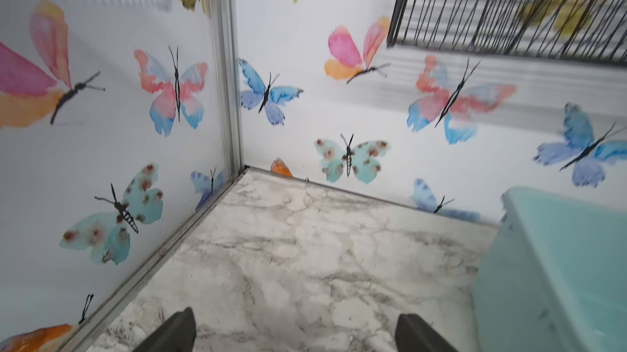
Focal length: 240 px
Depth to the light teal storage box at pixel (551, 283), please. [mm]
about 155 mm
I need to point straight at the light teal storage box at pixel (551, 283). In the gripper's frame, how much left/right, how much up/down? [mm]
right by 170 mm, then down by 33 mm
